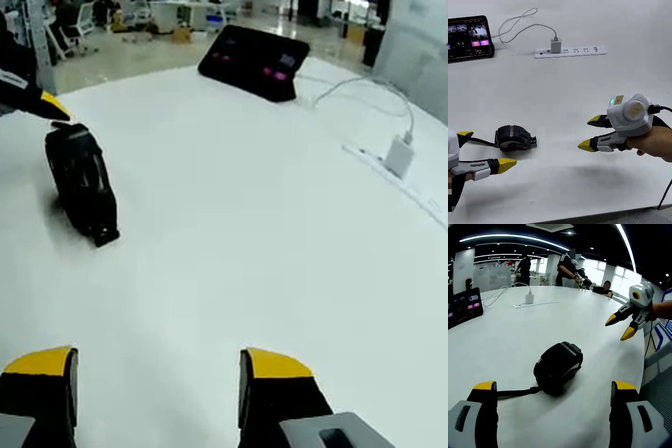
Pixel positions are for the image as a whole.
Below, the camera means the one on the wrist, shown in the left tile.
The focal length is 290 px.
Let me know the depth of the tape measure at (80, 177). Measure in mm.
I'd estimate 227 millimeters.
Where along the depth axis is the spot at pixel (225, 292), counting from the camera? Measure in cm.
Roughly 22.3 centimeters from the viewpoint.
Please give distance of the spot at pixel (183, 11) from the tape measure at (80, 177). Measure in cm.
Around 469.1 centimeters, point to point.
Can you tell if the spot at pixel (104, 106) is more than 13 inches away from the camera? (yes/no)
Yes.
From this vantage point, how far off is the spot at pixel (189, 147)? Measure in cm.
About 35.7 centimeters.
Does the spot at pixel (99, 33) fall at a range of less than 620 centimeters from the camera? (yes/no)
Yes.
